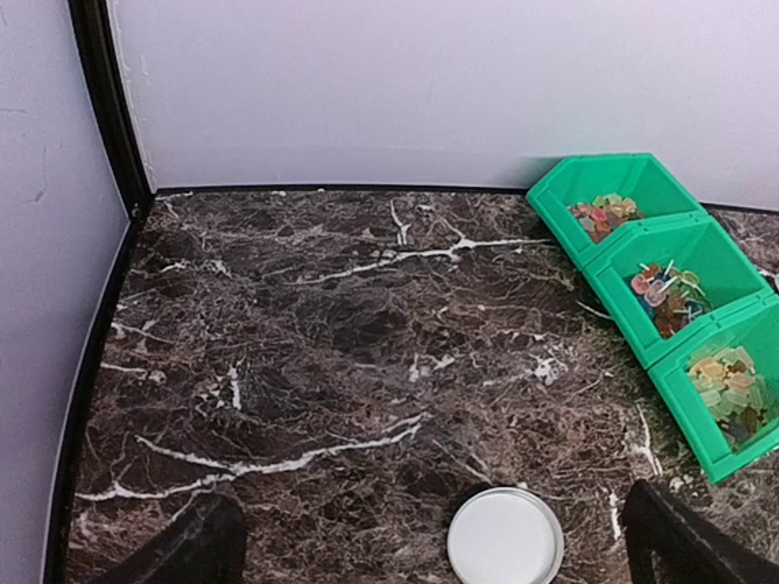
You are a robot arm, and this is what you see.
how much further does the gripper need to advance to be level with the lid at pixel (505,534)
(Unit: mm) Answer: 134 millimetres
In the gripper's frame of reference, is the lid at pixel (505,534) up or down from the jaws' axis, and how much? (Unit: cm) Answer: down 20.5 centimetres
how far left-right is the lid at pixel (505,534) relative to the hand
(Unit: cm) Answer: right 5.4 centimetres
